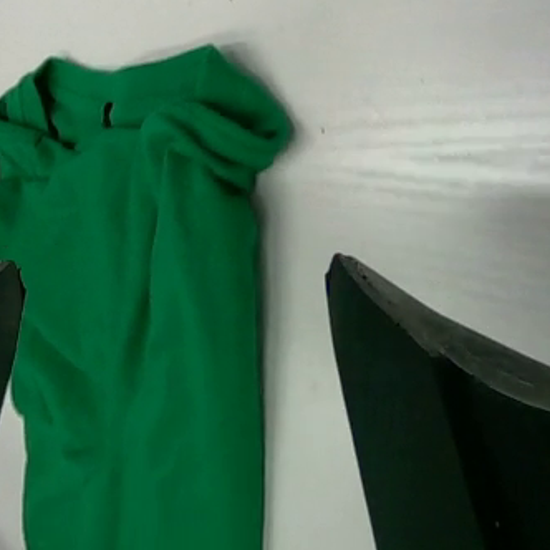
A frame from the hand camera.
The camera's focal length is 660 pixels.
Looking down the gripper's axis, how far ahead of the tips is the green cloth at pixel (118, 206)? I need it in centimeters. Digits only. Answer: 9.6
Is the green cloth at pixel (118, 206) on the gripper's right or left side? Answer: left
